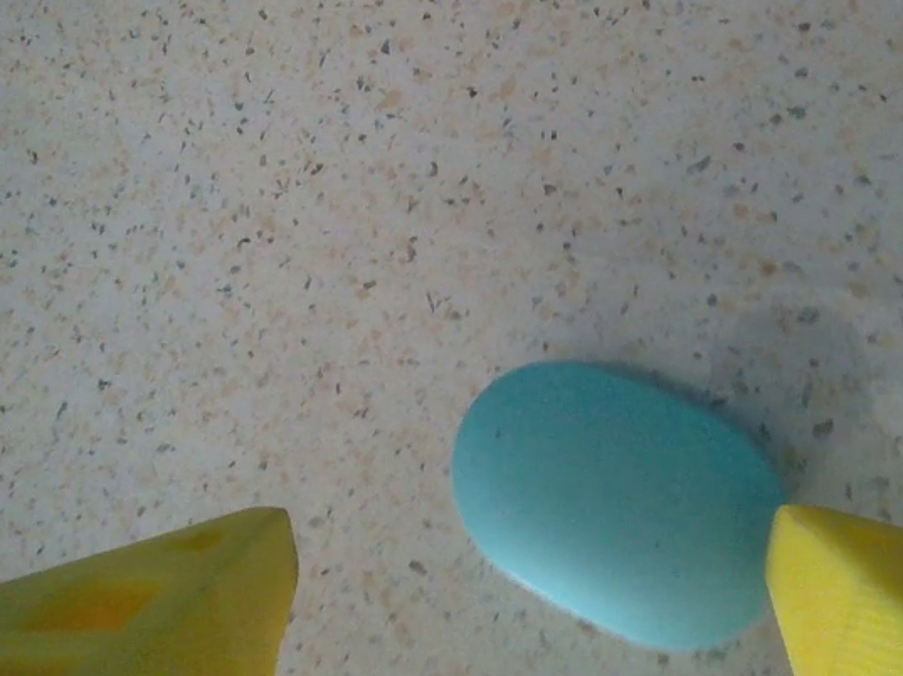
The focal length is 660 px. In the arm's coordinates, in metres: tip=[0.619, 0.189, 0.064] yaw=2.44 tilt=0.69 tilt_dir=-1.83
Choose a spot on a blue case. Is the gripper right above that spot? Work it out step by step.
Blue case: at (617, 500)
Spot straight below the gripper: (569, 516)
Gap right in the image ≈ 0.008 m
Gap up in the image ≈ 0.003 m
Image right, in the arm's axes = (cos(yaw), sin(yaw)) = (cos(2.44), sin(2.44)) = (-0.764, 0.645)
Image up, in the arm's axes = (-sin(yaw), cos(yaw)) = (-0.645, -0.764)
Move = gap right × image right + gap up × image up = 0.008 × (-0.764, 0.645) + 0.003 × (-0.645, -0.764) = (-0.008, 0.003) m
New position = tip + move = (0.619, 0.189) + (-0.008, 0.003) = (0.611, 0.192) m
Distance to move = √((-0.008)² + 0.003²) = 0.009 m
Lined up (within 0.02 m)? 0.009 < 0.02, so yes
